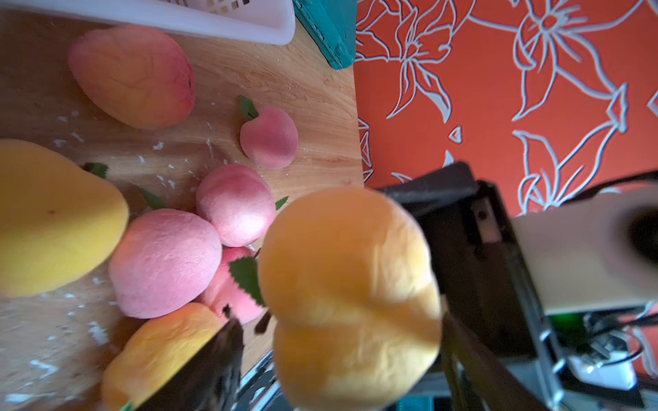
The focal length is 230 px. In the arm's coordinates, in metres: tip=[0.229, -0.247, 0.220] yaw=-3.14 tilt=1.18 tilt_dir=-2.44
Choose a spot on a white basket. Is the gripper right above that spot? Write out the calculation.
White basket: at (238, 23)
Where the gripper would land: (332, 329)
Gap right in the picture ≈ 0.014 m (measured parallel to the ground, though from here the point appears left of the landing spot)
Gap up in the picture ≈ 0.194 m
Picture right, in the arm's axes = (cos(yaw), sin(yaw)) = (cos(-3.14), sin(-3.14)) = (-1.000, -0.002)
Picture up, in the arm's axes = (-sin(yaw), cos(yaw)) = (0.002, -1.000)
Move = gap right × picture right + gap up × picture up = 0.014 × (-1.000, -0.002) + 0.194 × (0.002, -1.000) = (-0.014, -0.194) m
New position = tip + move = (0.229, -0.247) + (-0.014, -0.194) = (0.215, -0.441) m
Distance to move = √((-0.014)² + (-0.194)²) = 0.195 m
Lined up (within 0.02 m)? 0.195 ≥ 0.02, so no
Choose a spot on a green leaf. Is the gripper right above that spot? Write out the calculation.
Green leaf: at (247, 109)
Where the gripper would land: (332, 329)
Gap right in the picture ≈ 0.101 m (measured parallel to the ground, though from here the point appears left of the landing spot)
Gap up in the picture ≈ 0.193 m
Picture right, in the arm's axes = (cos(yaw), sin(yaw)) = (cos(-3.14), sin(-3.14)) = (-1.000, -0.002)
Picture up, in the arm's axes = (-sin(yaw), cos(yaw)) = (0.002, -1.000)
Move = gap right × picture right + gap up × picture up = 0.101 × (-1.000, -0.002) + 0.193 × (0.002, -1.000) = (-0.101, -0.193) m
New position = tip + move = (0.229, -0.247) + (-0.101, -0.193) = (0.128, -0.440) m
Distance to move = √((-0.101)² + (-0.193)²) = 0.218 m
Lined up (within 0.02 m)? 0.218 ≥ 0.02, so no
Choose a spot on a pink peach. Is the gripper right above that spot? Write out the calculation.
Pink peach: at (129, 64)
Where the gripper would land: (332, 329)
Gap right in the picture ≈ -0.033 m
Gap up in the picture ≈ 0.145 m
Picture right, in the arm's axes = (cos(yaw), sin(yaw)) = (cos(-3.14), sin(-3.14)) = (-1.000, -0.002)
Picture up, in the arm's axes = (-sin(yaw), cos(yaw)) = (0.002, -1.000)
Move = gap right × picture right + gap up × picture up = -0.033 × (-1.000, -0.002) + 0.145 × (0.002, -1.000) = (0.033, -0.145) m
New position = tip + move = (0.229, -0.247) + (0.033, -0.145) = (0.262, -0.392) m
Distance to move = √(0.033² + (-0.145)²) = 0.149 m
Lined up (within 0.02 m)? 0.149 ≥ 0.02, so no
